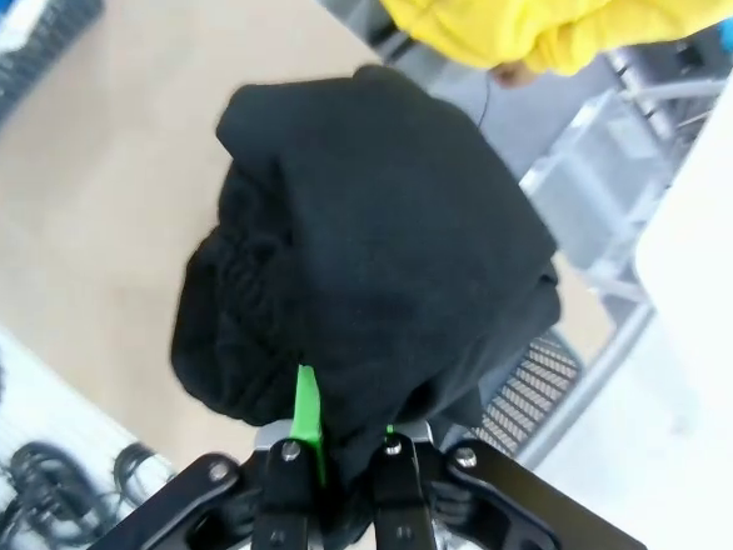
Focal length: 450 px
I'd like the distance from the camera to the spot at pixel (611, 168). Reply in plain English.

The spot at pixel (611, 168) sits about 165.7 centimetres away.

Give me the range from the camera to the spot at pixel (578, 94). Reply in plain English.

Looks like 159.3 centimetres.

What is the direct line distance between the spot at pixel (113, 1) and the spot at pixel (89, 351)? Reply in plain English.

Roughly 45.8 centimetres in a straight line.

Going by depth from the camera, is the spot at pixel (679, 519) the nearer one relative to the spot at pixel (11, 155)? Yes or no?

no

